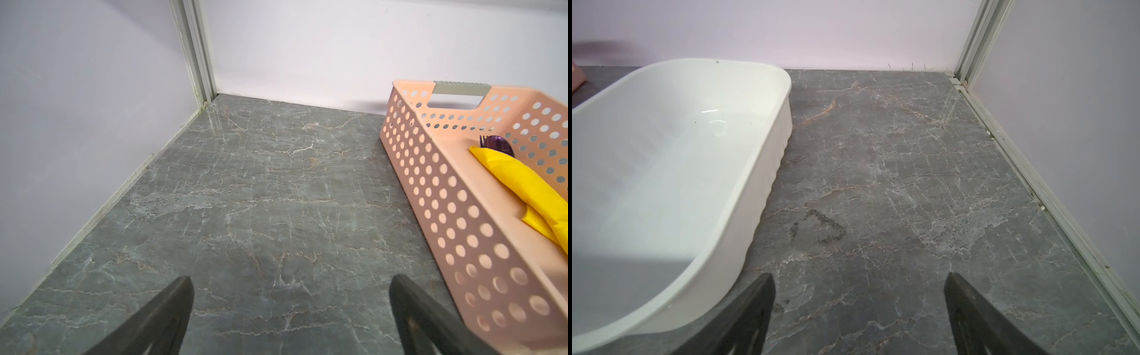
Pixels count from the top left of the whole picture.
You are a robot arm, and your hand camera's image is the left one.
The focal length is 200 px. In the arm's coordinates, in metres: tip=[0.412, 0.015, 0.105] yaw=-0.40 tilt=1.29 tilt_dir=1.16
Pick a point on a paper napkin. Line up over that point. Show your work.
Paper napkin: pixel (522, 187)
Where the gripper would land: (281, 335)
Gap right in the image ≈ 0.293 m
Gap up in the image ≈ 0.131 m
Image right, in the arm's axes = (cos(yaw), sin(yaw)) = (cos(-0.40), sin(-0.40)) = (0.921, -0.389)
Image up, in the arm's axes = (-sin(yaw), cos(yaw)) = (0.389, 0.921)
Move = gap right × image right + gap up × image up = 0.293 × (0.921, -0.389) + 0.131 × (0.389, 0.921) = (0.321, 0.007) m
New position = tip + move = (0.412, 0.015) + (0.321, 0.007) = (0.733, 0.022) m
Length of the move = √(0.321² + 0.007²) = 0.321 m
Already lined up (within 0.02 m)? 0.321 ≥ 0.02, so no
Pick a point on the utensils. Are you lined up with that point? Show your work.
Utensils: pixel (499, 145)
Where the gripper would land: (281, 335)
Gap right in the image ≈ 0.309 m
Gap up in the image ≈ 0.197 m
Image right, in the arm's axes = (cos(yaw), sin(yaw)) = (cos(-0.40), sin(-0.40)) = (0.921, -0.389)
Image up, in the arm's axes = (-sin(yaw), cos(yaw)) = (0.389, 0.921)
Move = gap right × image right + gap up × image up = 0.309 × (0.921, -0.389) + 0.197 × (0.389, 0.921) = (0.361, 0.061) m
New position = tip + move = (0.412, 0.015) + (0.361, 0.061) = (0.773, 0.076) m
Length of the move = √(0.361² + 0.061²) = 0.366 m
Lined up (within 0.02 m)? 0.366 ≥ 0.02, so no
